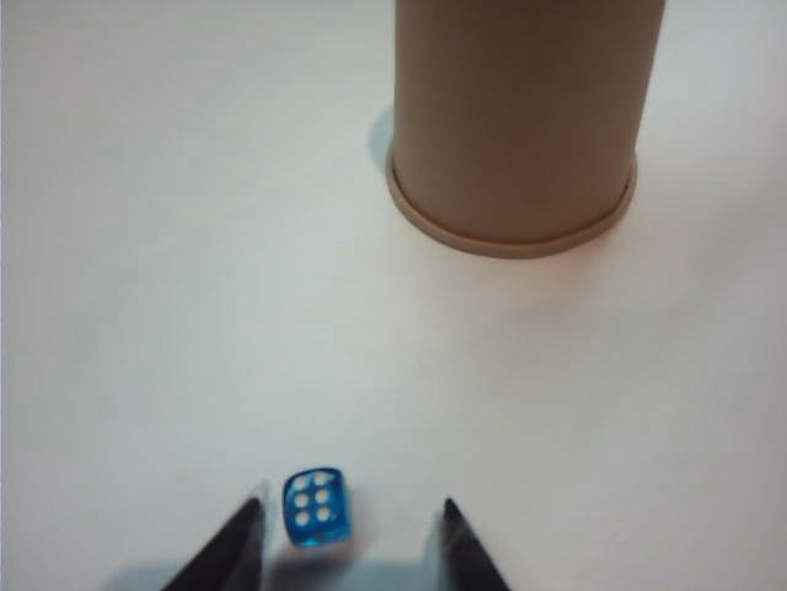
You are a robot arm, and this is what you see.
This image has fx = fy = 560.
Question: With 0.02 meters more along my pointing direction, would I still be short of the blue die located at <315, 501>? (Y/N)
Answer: N

